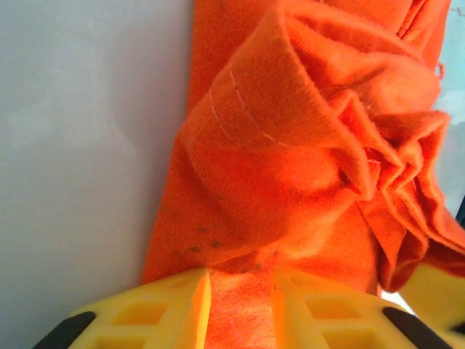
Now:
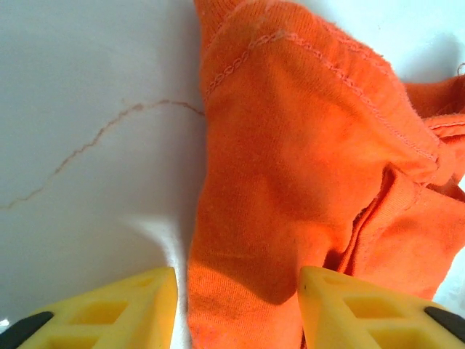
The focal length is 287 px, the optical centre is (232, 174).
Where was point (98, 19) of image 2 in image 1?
out of view
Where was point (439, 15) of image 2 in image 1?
out of view
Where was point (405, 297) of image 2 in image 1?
on the gripper
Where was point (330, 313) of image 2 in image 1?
on the gripper
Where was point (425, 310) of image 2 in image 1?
on the gripper
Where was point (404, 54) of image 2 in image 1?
out of view
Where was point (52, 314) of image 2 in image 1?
on the gripper
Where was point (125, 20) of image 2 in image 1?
out of view
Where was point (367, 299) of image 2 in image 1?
on the gripper
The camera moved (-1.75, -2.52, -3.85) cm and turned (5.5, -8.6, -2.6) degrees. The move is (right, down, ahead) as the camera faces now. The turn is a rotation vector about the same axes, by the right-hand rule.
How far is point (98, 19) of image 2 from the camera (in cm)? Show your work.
Match in image 1: out of view, so can't triangulate
Depth ≈ 6.7 cm
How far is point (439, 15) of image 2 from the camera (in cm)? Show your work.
Match in image 1: out of view, so can't triangulate
Depth ≈ 14.0 cm
